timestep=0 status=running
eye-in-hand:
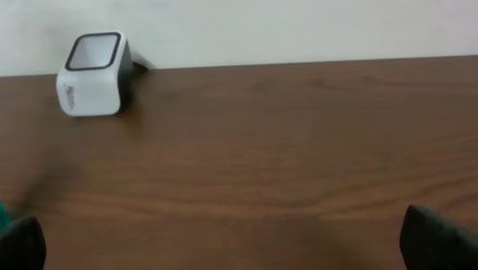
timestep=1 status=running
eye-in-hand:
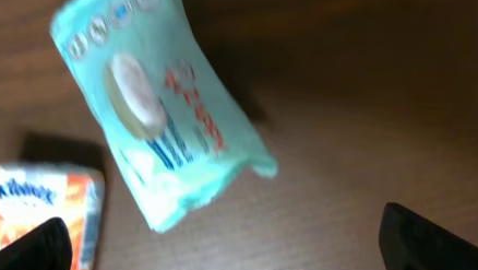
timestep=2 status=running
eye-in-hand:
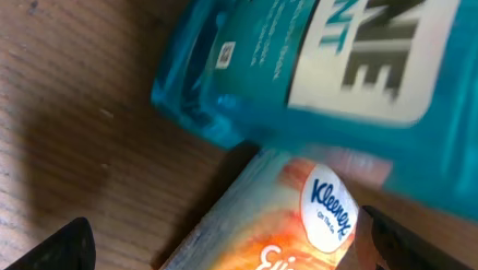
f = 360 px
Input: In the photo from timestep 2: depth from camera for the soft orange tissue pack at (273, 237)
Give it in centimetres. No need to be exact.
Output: 12 centimetres
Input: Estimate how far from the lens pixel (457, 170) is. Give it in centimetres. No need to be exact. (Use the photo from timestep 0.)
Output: 36 centimetres
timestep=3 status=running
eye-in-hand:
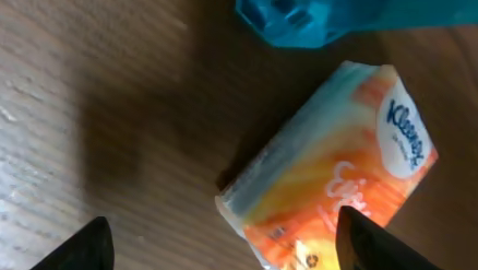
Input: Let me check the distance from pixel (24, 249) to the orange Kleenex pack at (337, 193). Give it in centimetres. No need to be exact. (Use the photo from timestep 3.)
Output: 11 centimetres
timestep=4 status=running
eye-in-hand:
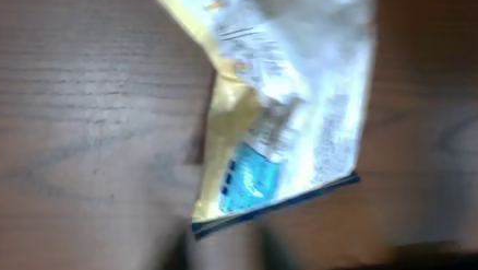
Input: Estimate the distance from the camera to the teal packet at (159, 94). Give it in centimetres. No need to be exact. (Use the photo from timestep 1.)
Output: 15 centimetres
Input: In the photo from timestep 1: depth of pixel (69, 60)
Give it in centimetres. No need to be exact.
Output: 17 centimetres
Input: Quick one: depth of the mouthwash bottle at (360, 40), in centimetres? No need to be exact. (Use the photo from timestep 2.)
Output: 6 centimetres
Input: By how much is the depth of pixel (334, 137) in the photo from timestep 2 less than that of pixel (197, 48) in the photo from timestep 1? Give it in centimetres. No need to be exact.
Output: 9 centimetres
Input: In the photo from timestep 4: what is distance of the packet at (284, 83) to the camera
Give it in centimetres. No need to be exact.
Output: 23 centimetres
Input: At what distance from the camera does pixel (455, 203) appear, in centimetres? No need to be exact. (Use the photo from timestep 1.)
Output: 19 centimetres
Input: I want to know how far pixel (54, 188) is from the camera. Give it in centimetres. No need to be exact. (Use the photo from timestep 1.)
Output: 17 centimetres
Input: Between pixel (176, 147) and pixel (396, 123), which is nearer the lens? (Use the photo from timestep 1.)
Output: pixel (176, 147)
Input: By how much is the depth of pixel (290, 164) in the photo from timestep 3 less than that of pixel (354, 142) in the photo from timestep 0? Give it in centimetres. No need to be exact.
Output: 29 centimetres
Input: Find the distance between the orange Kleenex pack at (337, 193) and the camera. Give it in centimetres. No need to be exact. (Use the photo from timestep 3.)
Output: 12 centimetres
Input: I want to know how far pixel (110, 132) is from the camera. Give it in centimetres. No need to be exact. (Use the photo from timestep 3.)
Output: 12 centimetres
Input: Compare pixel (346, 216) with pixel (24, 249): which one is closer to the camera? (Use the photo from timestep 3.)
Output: pixel (346, 216)
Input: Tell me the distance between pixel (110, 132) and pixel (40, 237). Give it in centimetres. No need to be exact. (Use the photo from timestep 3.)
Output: 4 centimetres
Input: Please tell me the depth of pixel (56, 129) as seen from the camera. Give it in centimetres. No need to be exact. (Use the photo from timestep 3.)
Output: 11 centimetres
